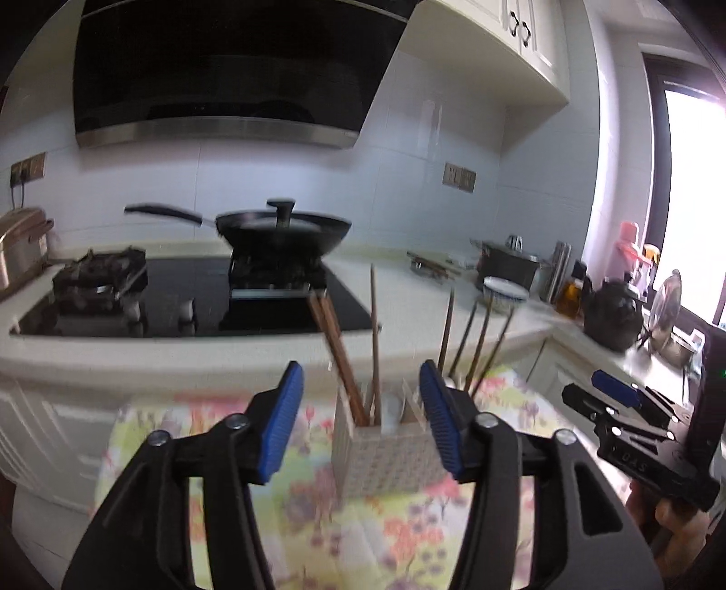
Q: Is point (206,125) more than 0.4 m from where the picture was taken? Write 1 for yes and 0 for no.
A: 1
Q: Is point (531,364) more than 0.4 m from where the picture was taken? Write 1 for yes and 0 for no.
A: 1
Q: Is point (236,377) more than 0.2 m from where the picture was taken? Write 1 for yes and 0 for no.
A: 1
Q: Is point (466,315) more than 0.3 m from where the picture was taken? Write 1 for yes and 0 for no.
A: 1
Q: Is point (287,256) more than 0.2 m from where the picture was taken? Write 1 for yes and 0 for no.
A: 1
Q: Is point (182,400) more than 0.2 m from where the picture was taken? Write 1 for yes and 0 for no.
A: 1
